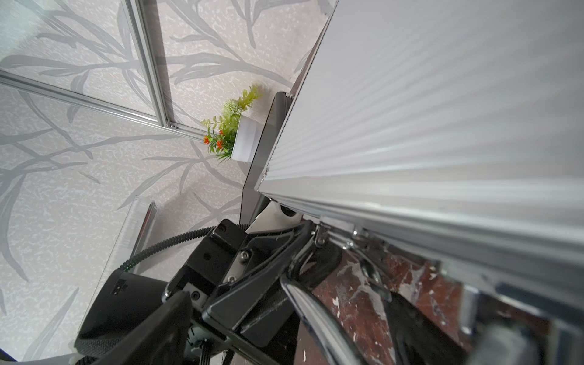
the handle seen at <304, 304> lateral displacement (meters) = 0.009 right
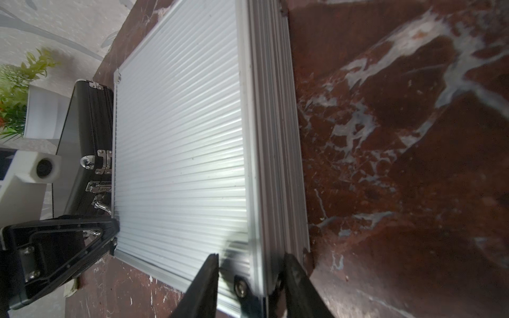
the larger black poker set case seen at <88, 154> lateral displacement (meters) = 0.258 left
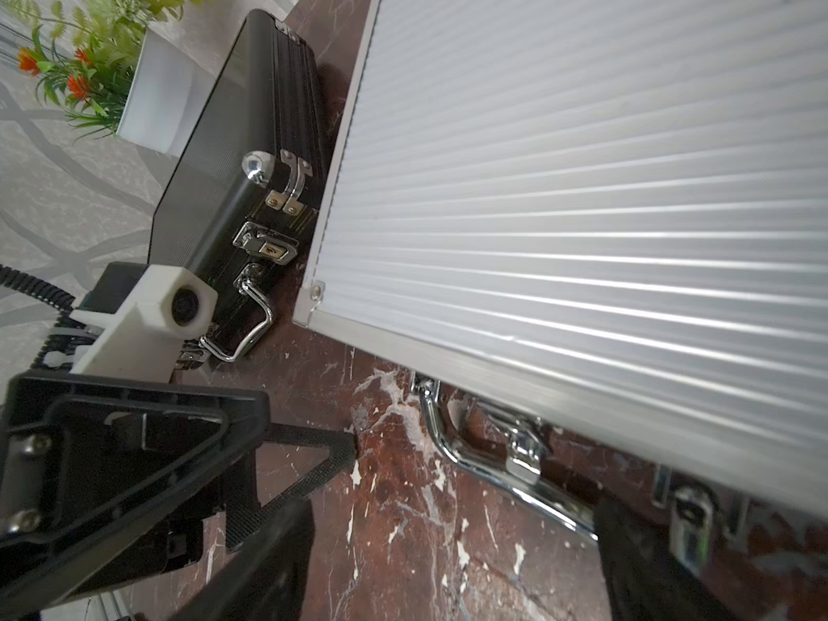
the latch seen at <686, 520> lateral displacement (meters) = 0.070 right
